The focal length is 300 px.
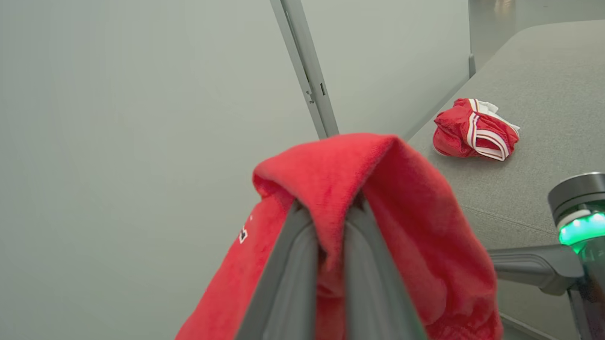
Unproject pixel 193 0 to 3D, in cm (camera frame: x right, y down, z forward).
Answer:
(-21.1, -33.0, 57.1)

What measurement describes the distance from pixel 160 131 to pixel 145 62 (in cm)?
13.0

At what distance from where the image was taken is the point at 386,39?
0.915m

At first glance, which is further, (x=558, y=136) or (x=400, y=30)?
(x=400, y=30)

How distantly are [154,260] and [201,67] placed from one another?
424 millimetres

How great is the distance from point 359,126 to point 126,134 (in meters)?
0.642

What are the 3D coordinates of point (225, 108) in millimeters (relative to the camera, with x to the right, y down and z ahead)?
(-171, -138, 666)

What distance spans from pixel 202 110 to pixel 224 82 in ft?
0.258

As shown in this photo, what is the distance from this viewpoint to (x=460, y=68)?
1.245 metres

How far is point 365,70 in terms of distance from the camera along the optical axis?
2.936 feet

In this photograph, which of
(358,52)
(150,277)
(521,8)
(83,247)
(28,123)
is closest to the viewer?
(28,123)

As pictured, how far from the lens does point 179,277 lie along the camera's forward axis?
0.684 m

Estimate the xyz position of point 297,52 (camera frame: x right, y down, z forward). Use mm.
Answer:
(-11, -301, 748)

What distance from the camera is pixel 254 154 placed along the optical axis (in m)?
0.735

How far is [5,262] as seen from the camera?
0.485 metres

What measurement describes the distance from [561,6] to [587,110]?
250.0 cm

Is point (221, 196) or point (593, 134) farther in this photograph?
point (221, 196)

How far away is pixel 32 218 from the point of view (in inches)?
19.55

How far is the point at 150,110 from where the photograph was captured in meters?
0.573

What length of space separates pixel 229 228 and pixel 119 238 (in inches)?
9.26

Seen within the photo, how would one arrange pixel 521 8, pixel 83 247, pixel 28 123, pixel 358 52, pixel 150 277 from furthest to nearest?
pixel 521 8, pixel 358 52, pixel 150 277, pixel 83 247, pixel 28 123

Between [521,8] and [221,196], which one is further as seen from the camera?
[521,8]

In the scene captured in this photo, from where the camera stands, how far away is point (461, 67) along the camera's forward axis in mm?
1242
